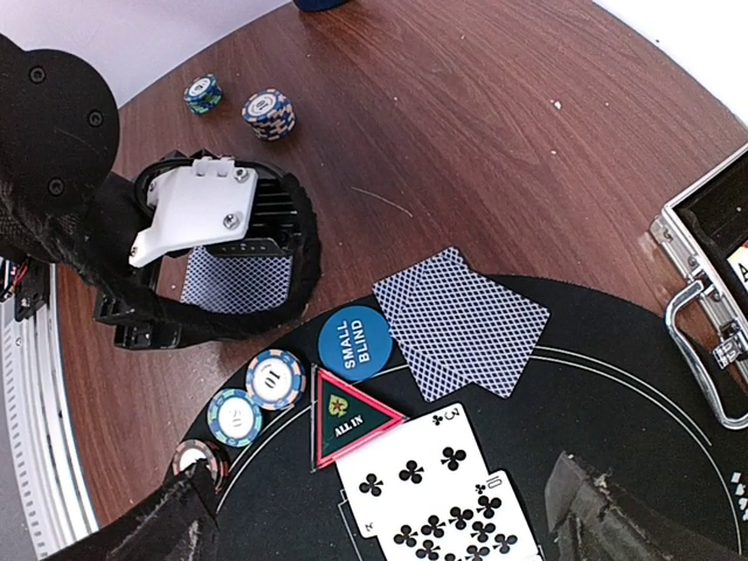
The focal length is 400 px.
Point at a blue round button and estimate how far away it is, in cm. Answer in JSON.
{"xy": [354, 338], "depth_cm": 25.1}
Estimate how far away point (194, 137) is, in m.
0.366
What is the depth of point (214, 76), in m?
0.402
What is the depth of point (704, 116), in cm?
26.4
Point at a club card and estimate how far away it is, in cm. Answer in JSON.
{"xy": [427, 456], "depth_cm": 21.8}
